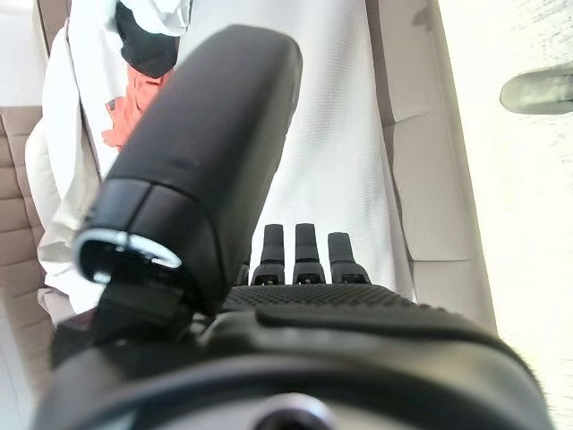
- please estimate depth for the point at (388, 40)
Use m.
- Approximately 0.446m.
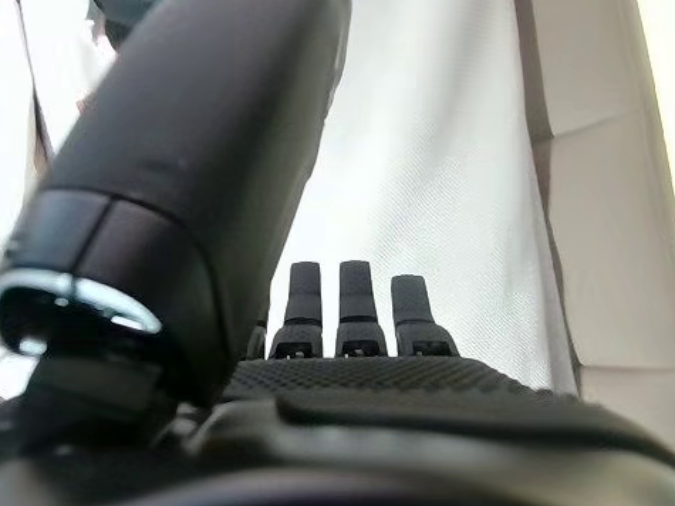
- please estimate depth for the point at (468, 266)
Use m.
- Approximately 0.416m.
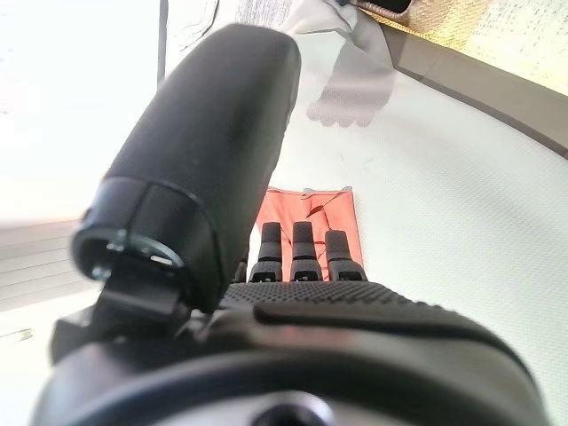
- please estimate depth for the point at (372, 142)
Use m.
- Approximately 0.432m.
